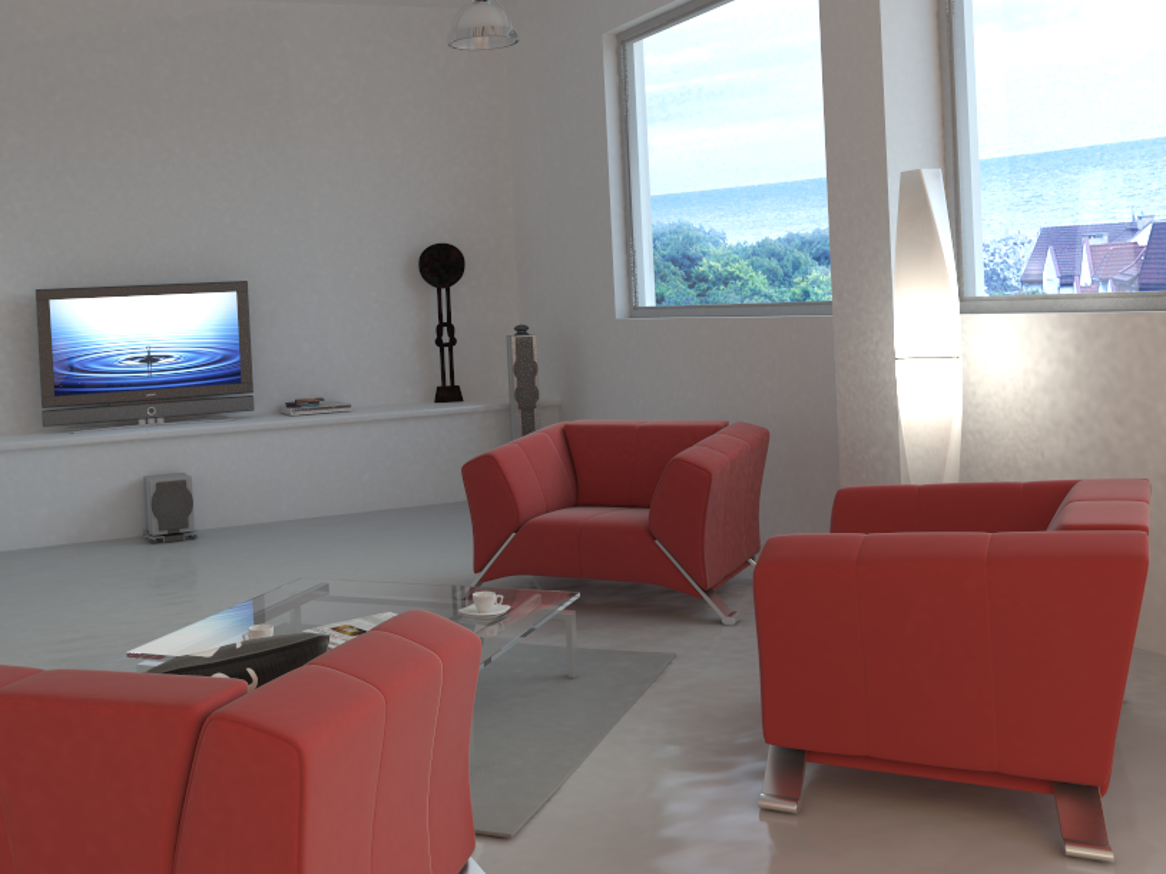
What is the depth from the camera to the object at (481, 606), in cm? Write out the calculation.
Edges: (458, 613), (510, 605)
Actual span parallel to the image plane ≈ 17.9 cm
Span in pixels = √((510 - 458)² + (613 - 605)²) = 53 px
Focal length ≈ 1270 px
Distance from the camera = focal length × actual span / span in pixels = 1270 × 17.9 / 53 = 428.9 cm
